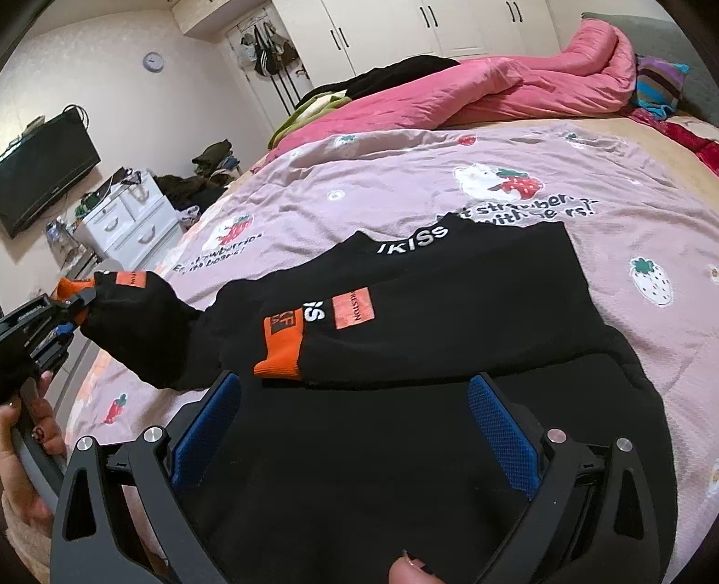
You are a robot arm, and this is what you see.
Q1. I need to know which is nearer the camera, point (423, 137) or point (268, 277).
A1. point (268, 277)

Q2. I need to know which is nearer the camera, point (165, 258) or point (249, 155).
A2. point (165, 258)

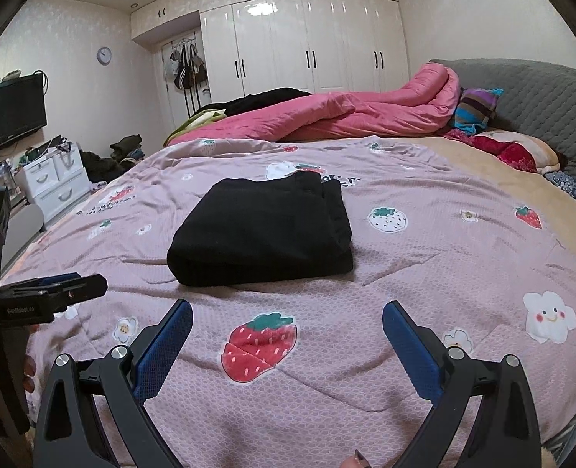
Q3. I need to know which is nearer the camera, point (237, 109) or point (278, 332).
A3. point (278, 332)

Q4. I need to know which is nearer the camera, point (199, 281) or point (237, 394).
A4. point (237, 394)

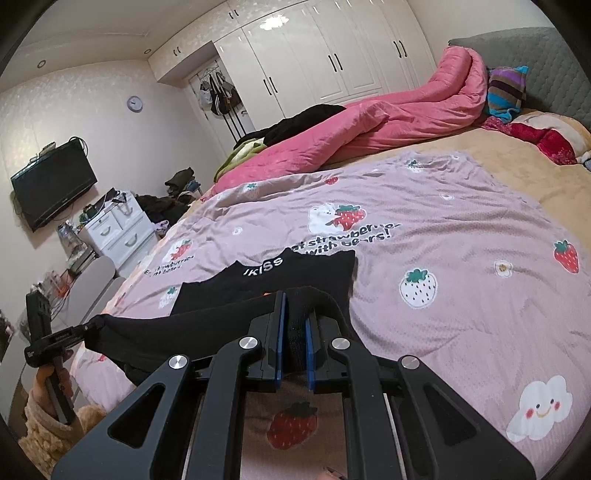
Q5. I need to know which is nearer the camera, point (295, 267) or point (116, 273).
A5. point (295, 267)

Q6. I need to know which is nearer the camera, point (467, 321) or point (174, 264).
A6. point (467, 321)

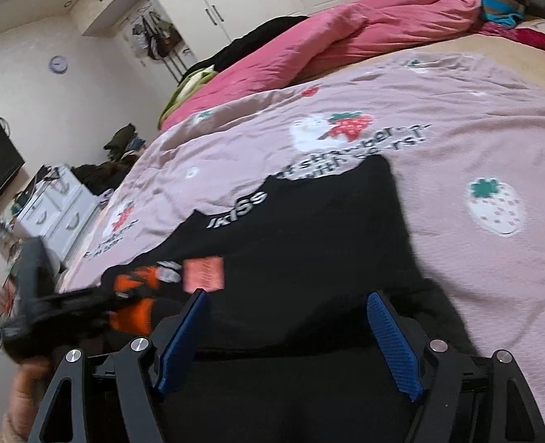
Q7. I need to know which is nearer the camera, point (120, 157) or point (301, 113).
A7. point (301, 113)

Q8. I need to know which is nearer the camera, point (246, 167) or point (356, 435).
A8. point (356, 435)

